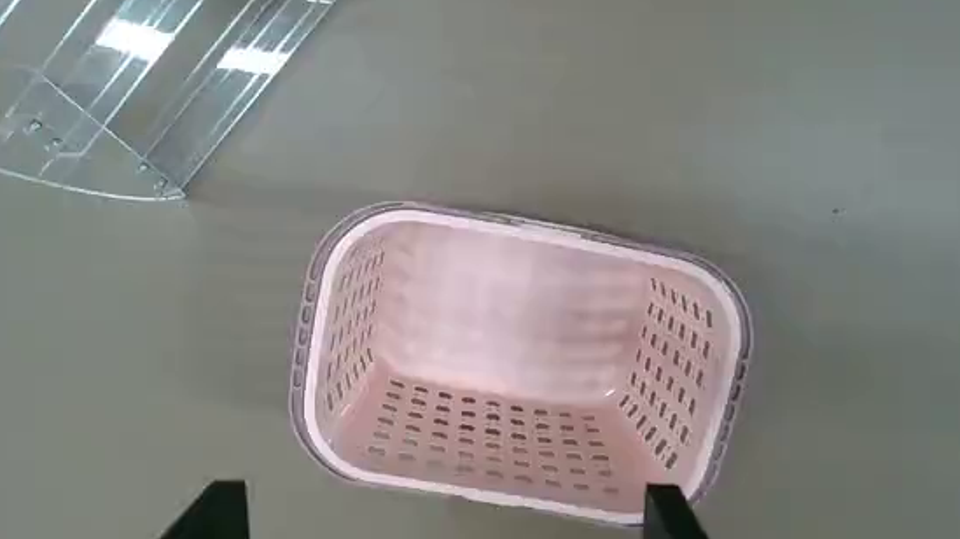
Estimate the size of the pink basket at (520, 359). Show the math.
Physical span ≈ 29.9 cm
Opposite edges: (298, 327), (739, 398)
Apparent span = √((739 - 298)² + (398 - 327)²) = 447 px
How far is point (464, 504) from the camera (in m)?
0.66
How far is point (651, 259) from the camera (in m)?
0.45
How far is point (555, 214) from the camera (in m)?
0.61
